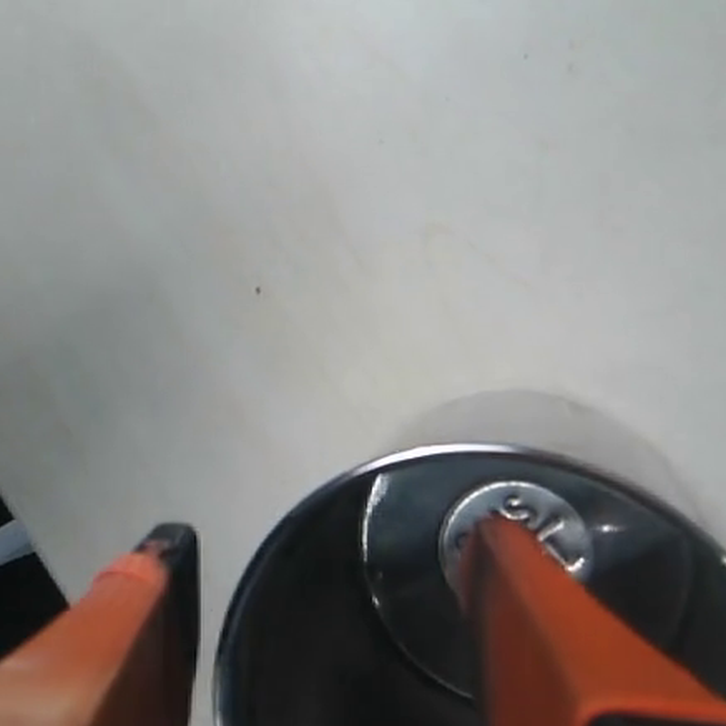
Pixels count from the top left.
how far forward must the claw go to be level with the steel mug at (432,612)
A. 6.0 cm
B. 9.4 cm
A. 6.0 cm
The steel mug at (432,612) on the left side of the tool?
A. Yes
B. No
B. No
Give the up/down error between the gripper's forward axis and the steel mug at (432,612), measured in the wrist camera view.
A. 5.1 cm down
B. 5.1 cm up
A. 5.1 cm down
